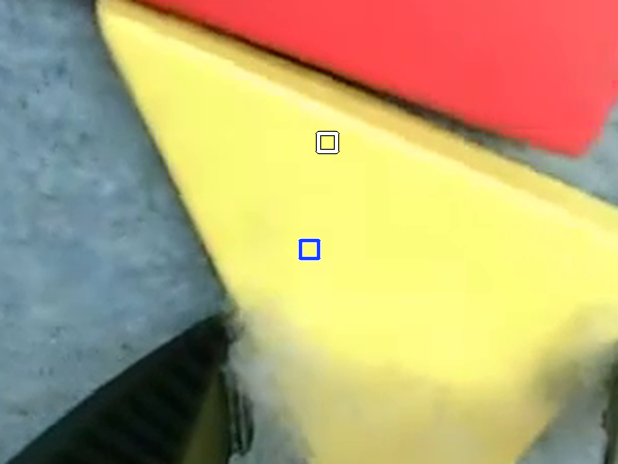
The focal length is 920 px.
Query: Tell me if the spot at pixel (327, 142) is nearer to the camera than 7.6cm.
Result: No.
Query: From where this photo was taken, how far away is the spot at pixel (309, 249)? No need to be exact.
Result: 10cm.
